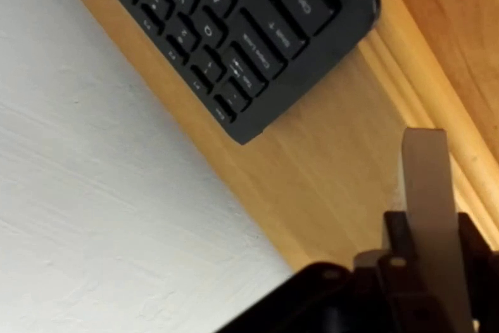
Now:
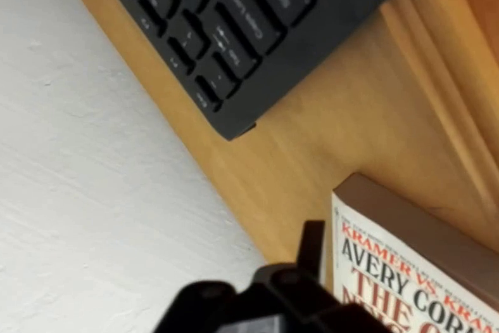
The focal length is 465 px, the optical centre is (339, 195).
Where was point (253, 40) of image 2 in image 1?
[262, 69]
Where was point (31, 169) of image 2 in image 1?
[68, 177]
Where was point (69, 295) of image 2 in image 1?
[107, 283]
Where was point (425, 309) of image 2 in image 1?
hidden
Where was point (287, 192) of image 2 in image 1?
[290, 184]
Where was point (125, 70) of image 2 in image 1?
[140, 85]
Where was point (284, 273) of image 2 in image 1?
on the gripper
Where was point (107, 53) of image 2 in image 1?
[125, 72]
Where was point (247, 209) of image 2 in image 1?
[255, 201]
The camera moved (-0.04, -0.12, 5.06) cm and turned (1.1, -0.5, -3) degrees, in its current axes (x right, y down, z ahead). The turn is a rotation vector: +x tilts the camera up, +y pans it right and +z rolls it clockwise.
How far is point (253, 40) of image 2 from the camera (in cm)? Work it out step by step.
Match in image 1: (262, 69)
Lens distortion: small
With the camera's turn undone = (262, 69) rotated by (-1.1, 0.5, 3) degrees = (273, 75)
Parallax in y = 75 - 40 = 35 px
Pixels from centre = 75 - 195 = -120 px
Depth = (focal length * move down - pixels from centre * move ahead) / parallax = (465 * (-0.12) - (-120) * 5.06) / 35 = (-55.8 - (-607.2)) / 35 = 551.4 / 35 = 15.8 cm
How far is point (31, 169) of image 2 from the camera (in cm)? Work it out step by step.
Match in image 1: (68, 177)
Lens distortion: small
With the camera's turn undone = (68, 177) rotated by (-1.1, 0.5, 3) degrees = (75, 172)
Parallax in x = 75 - 31 = 44 px
Pixels from centre = 75 - 339 = -264 px
Depth = (focal length * move right - pixels from centre * move ahead) / parallax = (465 * (-0.04) - (-264) * 5.06) / 44 = (-18.6 - (-1335.84)) / 44 = 1317.24 / 44 = 29.9 cm
